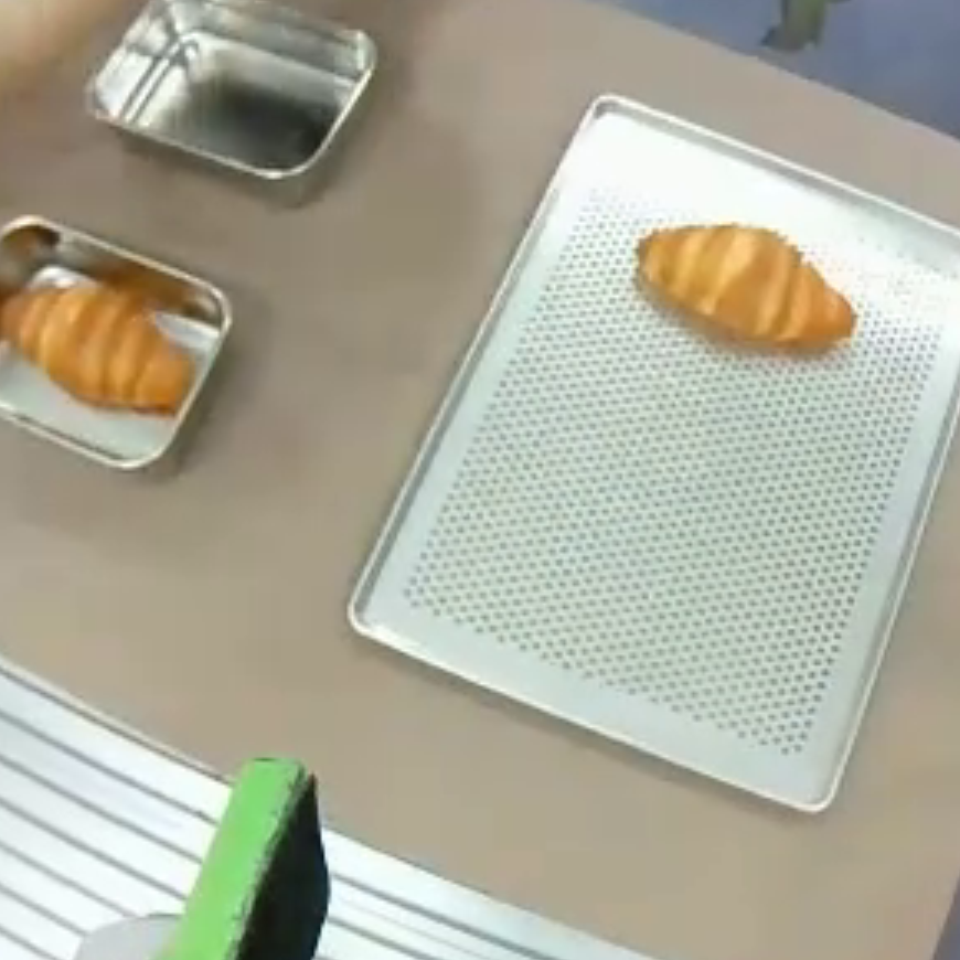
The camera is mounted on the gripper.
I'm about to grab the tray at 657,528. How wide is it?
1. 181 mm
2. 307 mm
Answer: 2
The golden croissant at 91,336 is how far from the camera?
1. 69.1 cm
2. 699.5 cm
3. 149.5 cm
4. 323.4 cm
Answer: 1
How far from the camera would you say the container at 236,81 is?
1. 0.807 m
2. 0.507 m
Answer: 1
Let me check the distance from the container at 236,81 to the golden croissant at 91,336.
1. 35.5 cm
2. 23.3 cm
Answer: 2
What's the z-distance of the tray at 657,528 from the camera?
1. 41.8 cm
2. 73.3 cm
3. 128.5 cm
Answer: 2
